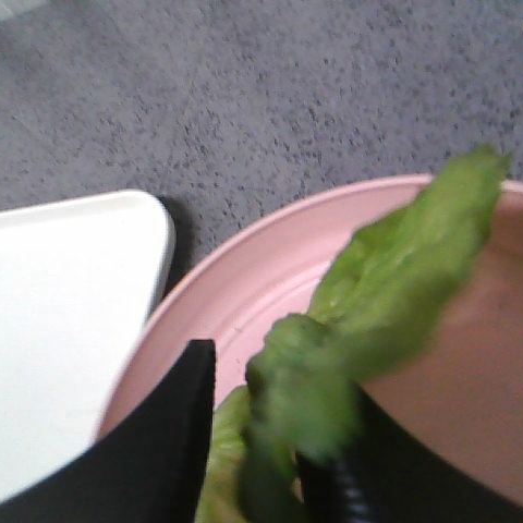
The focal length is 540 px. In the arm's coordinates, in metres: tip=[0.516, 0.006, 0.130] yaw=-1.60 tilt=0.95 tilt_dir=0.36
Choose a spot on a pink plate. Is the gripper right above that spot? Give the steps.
Pink plate: at (505, 392)
Where the gripper would land: (257, 379)
Gap right in the image ≈ 0.046 m
Gap up in the image ≈ 0.007 m (measured in the arm's xy plane; from this camera angle, the point appears below the landing spot)
Image right, in the arm's axes = (cos(yaw), sin(yaw)) = (cos(-1.60), sin(-1.60)) = (-0.029, -1.000)
Image up, in the arm's axes = (-sin(yaw), cos(yaw)) = (1.000, -0.029)
Move = gap right × image right + gap up × image up = 0.046 × (-0.029, -1.000) + 0.007 × (1.000, -0.029) = (0.006, -0.046) m
Target = tip + move = (0.516, 0.006) + (0.006, -0.046) = (0.522, -0.040) m
Distance to move = √(0.006² + (-0.046)²) = 0.046 m
Lined up (within 0.02 m)? 0.046 ≥ 0.02, so no
